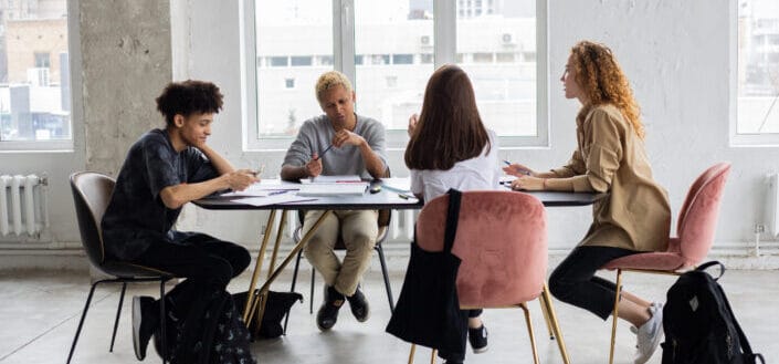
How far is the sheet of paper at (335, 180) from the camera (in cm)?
392.5
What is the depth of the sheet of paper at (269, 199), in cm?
337.4
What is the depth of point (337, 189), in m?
3.556
